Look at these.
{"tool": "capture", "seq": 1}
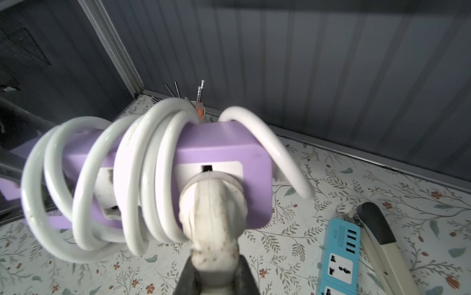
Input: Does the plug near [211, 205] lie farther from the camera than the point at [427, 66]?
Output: No
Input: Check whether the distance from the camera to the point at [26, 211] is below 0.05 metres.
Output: No
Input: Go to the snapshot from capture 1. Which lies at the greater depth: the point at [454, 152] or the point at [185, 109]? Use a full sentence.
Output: Between the point at [185, 109] and the point at [454, 152], the one that lies farther from the camera is the point at [454, 152].
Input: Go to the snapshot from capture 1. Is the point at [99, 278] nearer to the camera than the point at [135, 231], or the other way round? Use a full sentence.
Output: Out of the point at [135, 231] and the point at [99, 278], closest to the camera is the point at [135, 231].
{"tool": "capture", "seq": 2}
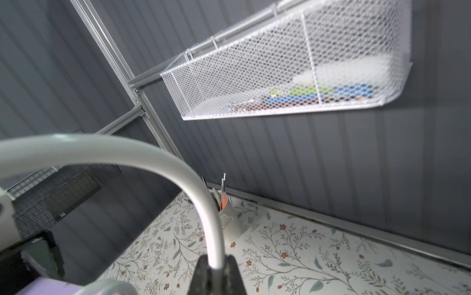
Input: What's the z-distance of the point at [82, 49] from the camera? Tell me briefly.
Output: The depth of the point at [82, 49] is 0.671 metres.
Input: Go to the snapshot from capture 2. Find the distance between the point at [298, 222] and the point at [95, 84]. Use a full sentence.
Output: As the crow flies, the point at [298, 222] to the point at [95, 84] is 0.794 metres.
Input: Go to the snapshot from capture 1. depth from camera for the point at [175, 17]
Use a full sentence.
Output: The distance from the camera to the point at [175, 17] is 0.513 metres.
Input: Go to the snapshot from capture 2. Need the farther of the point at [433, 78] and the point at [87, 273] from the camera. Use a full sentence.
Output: When the point at [433, 78] and the point at [87, 273] are compared by camera distance, the farther is the point at [87, 273].
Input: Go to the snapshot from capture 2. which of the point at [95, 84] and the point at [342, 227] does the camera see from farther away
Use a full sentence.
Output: Of the point at [95, 84] and the point at [342, 227], the one sitting further away is the point at [95, 84].
